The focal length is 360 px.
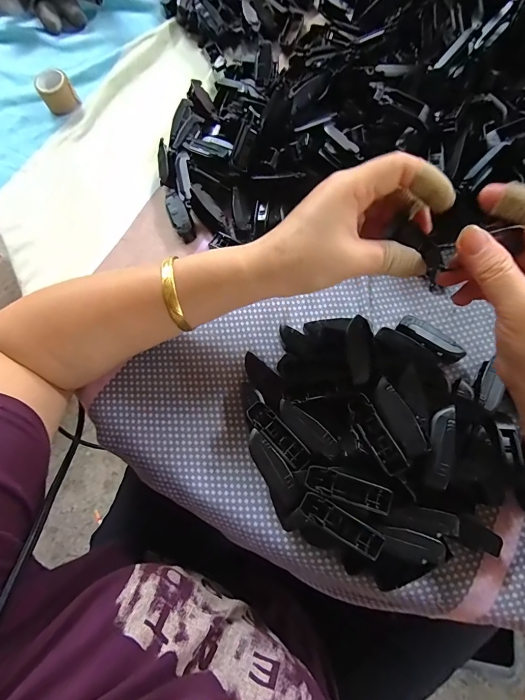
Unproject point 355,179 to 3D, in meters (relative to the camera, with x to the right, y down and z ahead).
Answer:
(0.053, -0.098, 0.208)

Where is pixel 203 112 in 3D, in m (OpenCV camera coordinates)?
(-0.059, -0.236, 0.361)

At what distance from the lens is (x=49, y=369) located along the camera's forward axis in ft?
0.807

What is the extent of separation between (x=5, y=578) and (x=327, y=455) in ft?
0.636

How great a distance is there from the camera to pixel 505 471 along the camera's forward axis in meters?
0.267

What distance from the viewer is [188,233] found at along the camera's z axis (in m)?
0.329

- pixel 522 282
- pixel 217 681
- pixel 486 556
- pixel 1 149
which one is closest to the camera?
pixel 522 282

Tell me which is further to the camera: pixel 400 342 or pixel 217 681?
pixel 400 342

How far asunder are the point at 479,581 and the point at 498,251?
22.5cm

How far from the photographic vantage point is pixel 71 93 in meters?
0.386

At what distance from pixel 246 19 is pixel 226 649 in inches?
23.37

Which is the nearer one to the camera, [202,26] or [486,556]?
[486,556]

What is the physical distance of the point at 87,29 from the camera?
427mm

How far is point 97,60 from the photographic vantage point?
410mm

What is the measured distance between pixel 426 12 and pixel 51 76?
1.264 ft

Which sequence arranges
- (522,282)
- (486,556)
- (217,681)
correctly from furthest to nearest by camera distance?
(486,556)
(217,681)
(522,282)

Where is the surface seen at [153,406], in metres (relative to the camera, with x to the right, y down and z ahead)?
(-0.089, 0.046, 0.298)

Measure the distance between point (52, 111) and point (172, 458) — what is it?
1.278 ft

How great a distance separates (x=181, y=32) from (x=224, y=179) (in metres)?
0.225

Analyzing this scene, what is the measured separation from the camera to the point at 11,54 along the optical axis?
0.423m

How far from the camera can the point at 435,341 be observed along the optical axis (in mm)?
292

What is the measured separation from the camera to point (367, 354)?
258 mm

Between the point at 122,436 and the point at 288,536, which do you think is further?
the point at 122,436
